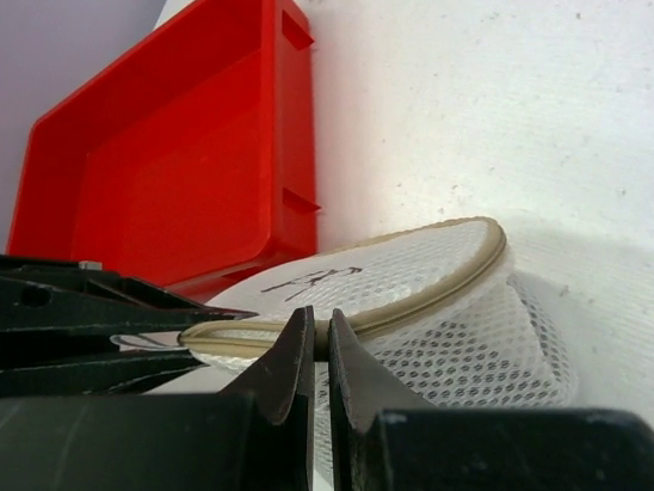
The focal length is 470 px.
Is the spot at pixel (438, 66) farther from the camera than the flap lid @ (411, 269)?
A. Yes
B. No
A
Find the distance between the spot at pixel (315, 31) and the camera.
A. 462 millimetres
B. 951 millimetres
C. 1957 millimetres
A
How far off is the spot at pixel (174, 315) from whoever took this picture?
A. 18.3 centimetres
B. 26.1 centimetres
A
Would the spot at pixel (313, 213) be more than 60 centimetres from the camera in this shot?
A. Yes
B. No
B
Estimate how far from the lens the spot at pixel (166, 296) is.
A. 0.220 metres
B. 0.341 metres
A
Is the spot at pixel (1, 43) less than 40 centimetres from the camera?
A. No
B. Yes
A
